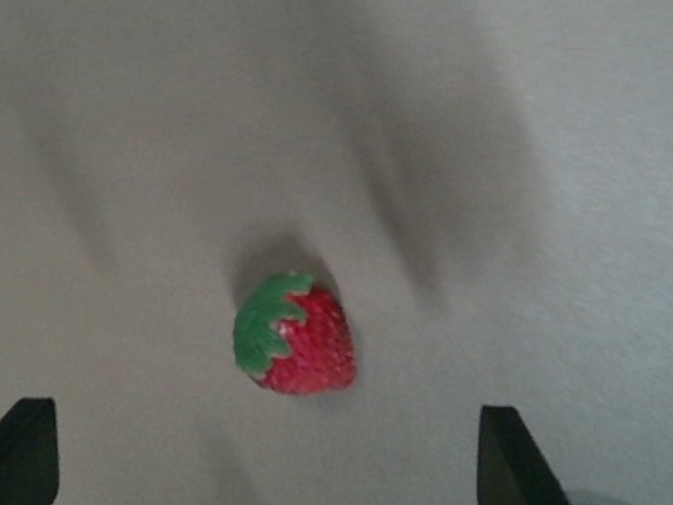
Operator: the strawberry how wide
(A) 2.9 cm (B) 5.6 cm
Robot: A
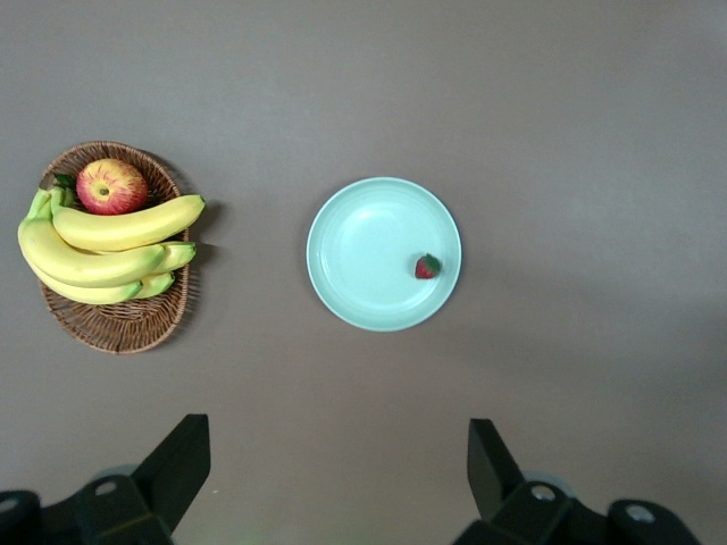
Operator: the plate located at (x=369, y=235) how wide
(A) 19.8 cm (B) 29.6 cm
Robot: A
